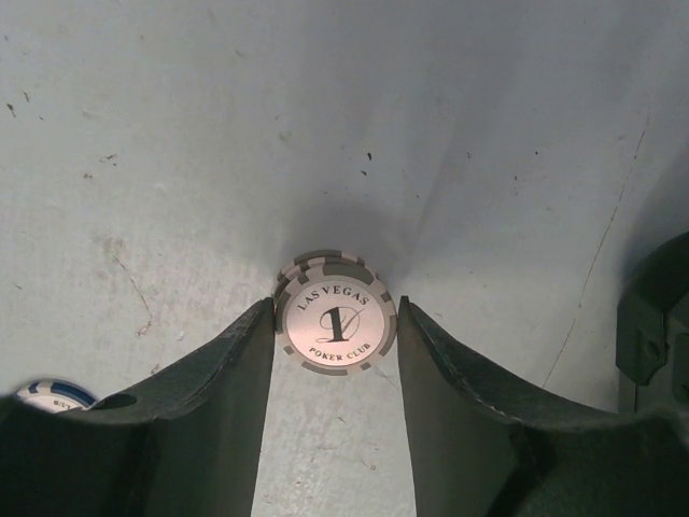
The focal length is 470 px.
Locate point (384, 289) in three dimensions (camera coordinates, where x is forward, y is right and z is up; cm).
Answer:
(15.0, 1.3, -1.0)

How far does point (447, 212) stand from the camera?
0.15m

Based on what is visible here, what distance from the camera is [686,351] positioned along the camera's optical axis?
0.410 feet

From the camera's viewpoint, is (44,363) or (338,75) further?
(44,363)

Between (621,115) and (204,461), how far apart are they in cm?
14.7

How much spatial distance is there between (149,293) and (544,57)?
0.484ft

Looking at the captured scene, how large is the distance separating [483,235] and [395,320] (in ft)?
0.14

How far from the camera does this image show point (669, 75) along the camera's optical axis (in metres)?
0.14

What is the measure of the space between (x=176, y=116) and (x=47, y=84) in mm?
37

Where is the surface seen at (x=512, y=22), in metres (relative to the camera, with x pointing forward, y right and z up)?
(0.129, 0.047, 0.066)

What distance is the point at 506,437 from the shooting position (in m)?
0.06

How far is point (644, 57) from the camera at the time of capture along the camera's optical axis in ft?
0.44

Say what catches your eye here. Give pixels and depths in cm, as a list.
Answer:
- table (95, 129): 13.8 cm

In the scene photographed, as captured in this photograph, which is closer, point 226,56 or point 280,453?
point 226,56

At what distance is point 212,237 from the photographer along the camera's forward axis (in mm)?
154

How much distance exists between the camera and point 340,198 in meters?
0.15

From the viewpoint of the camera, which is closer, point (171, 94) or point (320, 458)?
point (171, 94)

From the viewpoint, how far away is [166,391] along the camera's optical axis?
0.257 ft
